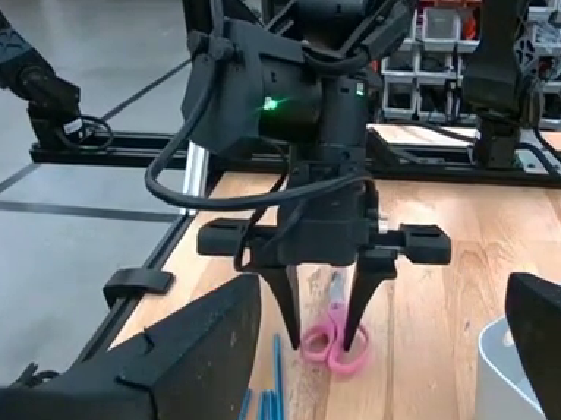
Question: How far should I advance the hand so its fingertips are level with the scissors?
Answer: Around 23.5 cm

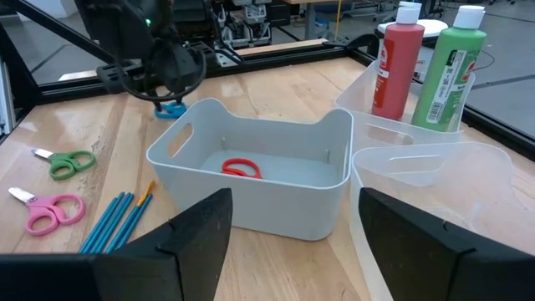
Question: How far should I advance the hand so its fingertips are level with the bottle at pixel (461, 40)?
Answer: Around 25.1 cm

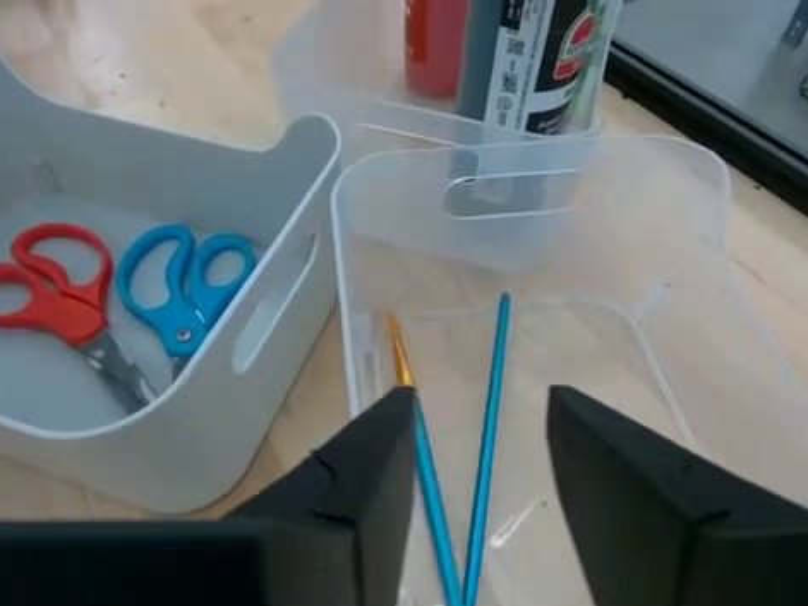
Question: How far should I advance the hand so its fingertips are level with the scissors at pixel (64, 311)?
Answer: Around 12.0 cm

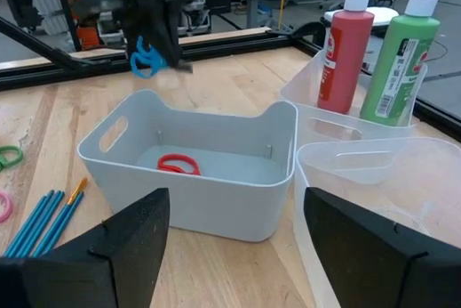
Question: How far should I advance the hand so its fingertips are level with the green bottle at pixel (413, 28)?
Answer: Around 25.0 cm

